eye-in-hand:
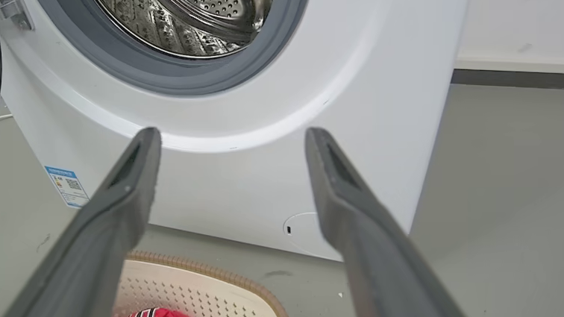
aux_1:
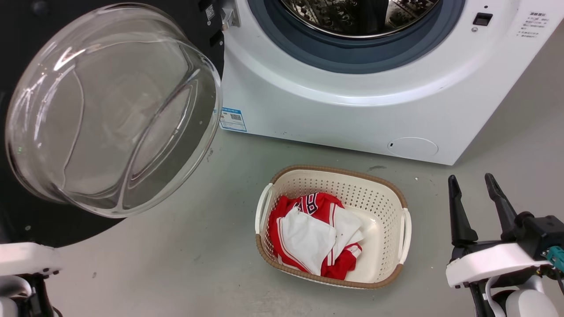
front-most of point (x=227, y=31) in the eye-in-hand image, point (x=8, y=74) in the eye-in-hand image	point (x=8, y=74) in the eye-in-hand image
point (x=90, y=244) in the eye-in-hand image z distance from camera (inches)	2.9
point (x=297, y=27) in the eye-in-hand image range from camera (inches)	14.9
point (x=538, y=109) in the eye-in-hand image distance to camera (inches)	36.0
